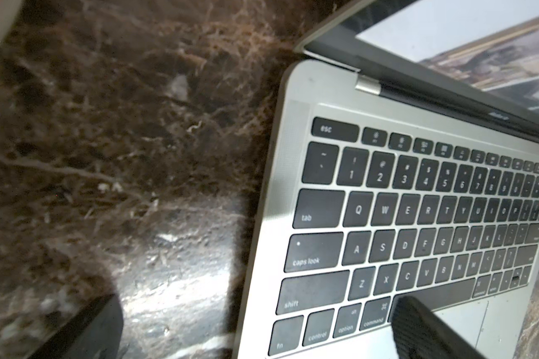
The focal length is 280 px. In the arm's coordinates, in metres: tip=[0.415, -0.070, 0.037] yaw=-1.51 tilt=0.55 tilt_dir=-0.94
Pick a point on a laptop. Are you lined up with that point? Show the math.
Laptop: at (491, 60)
Spot straight below the gripper: (229, 272)
Gap right in the image ~ 0.085 m
Gap up in the image ~ 0.078 m
Image right, in the arm's axes = (cos(yaw), sin(yaw)) = (cos(-1.51), sin(-1.51)) = (0.061, -0.998)
Image up, in the arm's axes = (-sin(yaw), cos(yaw)) = (0.998, 0.061)
Move = gap right * image right + gap up * image up = 0.085 * (0.061, -0.998) + 0.078 * (0.998, 0.061) = (0.083, -0.080) m
Target = tip + move = (0.415, -0.070) + (0.083, -0.080) = (0.498, -0.150) m
Distance to move = sqrt(0.083**2 + (-0.080)**2) = 0.115 m
Lined up (within 0.02 m)? 0.115 >= 0.02, so no
